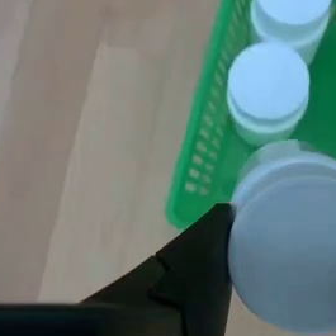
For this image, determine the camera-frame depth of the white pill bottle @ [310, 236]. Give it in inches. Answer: 3.4 inches
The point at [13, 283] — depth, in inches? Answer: 10.4 inches
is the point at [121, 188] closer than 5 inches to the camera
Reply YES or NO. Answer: NO
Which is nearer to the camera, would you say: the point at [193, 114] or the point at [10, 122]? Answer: The point at [193, 114]
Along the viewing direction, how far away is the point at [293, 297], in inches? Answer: 3.5 inches
